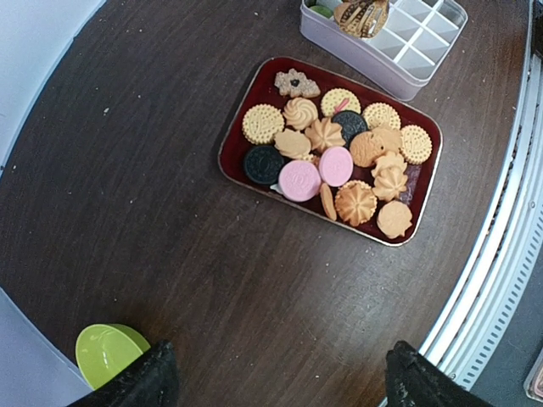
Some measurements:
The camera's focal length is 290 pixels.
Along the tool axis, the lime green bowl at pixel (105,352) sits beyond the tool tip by 13.1 centimetres.
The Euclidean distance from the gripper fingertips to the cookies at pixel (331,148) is 24.3 centimetres.
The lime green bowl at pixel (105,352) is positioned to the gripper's left.
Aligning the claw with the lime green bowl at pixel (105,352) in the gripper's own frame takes 23.2 centimetres left and 20.5 centimetres down.
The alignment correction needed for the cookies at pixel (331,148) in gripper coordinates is 5.2 centimetres right and 2.6 centimetres up.
